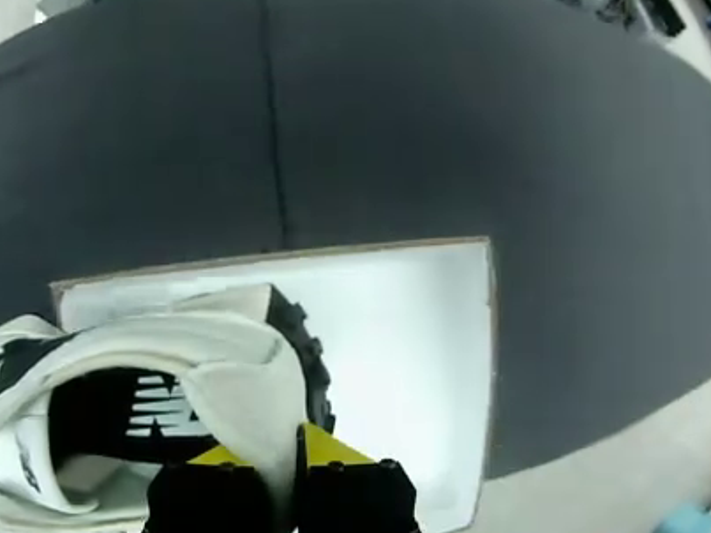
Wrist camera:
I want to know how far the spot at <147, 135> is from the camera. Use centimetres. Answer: 34.4 cm
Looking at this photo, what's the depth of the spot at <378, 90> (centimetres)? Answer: 38.3 cm
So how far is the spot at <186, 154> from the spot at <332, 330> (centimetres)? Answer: 24.1 cm
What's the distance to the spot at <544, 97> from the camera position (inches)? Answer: 16.5 in
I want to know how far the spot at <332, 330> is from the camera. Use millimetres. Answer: 286 mm
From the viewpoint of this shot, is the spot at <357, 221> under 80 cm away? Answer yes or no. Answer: yes
